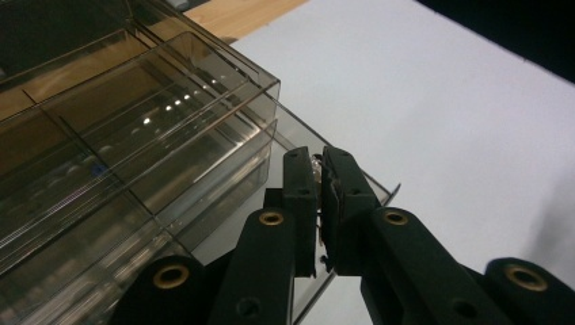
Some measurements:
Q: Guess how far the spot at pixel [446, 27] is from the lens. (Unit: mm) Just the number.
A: 383
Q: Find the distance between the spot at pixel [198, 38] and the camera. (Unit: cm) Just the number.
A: 15.3
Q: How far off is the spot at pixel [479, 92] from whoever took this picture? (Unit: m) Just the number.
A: 0.322
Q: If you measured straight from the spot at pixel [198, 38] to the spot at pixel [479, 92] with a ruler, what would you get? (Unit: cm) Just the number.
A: 30.9
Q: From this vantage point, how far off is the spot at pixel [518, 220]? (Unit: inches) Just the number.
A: 9.6
